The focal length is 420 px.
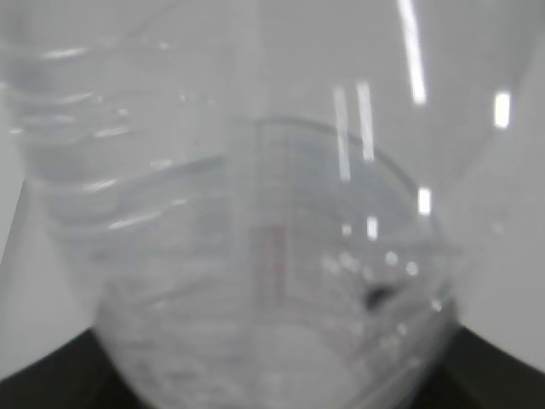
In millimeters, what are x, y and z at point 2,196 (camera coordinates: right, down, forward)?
(-287, 7, 445)

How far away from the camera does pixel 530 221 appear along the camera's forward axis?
0.369m

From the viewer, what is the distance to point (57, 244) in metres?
0.461

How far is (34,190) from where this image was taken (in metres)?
0.476

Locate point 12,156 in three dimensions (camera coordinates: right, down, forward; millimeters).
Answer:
(-290, -37, 466)

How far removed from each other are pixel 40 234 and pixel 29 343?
0.380 feet

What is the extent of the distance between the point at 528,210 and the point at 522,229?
0.062ft

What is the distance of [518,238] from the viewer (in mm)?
365

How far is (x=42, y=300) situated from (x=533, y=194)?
48.9 centimetres

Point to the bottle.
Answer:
[256, 256]

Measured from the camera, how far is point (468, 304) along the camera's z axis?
351 mm

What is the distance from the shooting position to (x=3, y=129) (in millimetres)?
452

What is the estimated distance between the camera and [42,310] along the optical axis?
0.433m

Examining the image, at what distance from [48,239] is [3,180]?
0.255 feet

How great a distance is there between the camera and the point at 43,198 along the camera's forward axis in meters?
0.466
